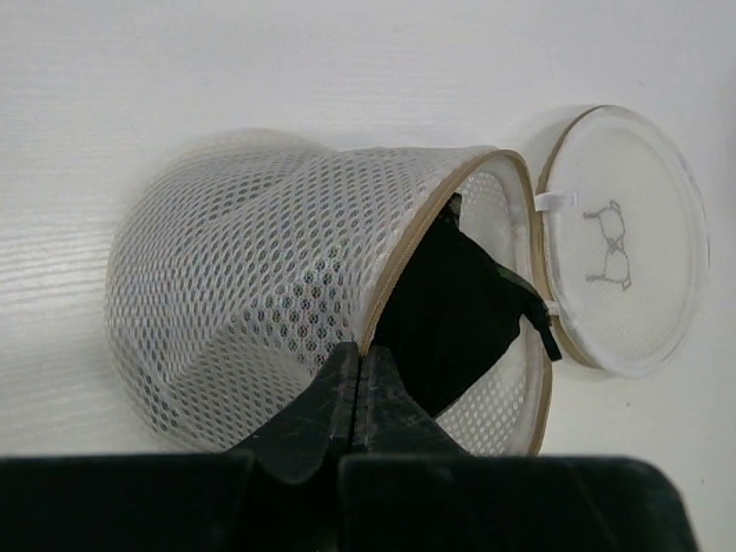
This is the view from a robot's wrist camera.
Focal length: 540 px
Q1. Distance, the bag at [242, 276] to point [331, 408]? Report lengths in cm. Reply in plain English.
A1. About 8.6 cm.

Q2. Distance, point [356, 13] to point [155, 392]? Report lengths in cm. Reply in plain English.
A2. About 21.6 cm.

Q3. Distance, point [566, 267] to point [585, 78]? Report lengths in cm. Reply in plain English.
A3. About 12.4 cm.

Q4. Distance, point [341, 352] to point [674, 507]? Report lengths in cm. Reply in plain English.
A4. About 10.4 cm.

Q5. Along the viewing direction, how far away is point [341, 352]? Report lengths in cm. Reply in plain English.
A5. I'd estimate 13.3 cm.

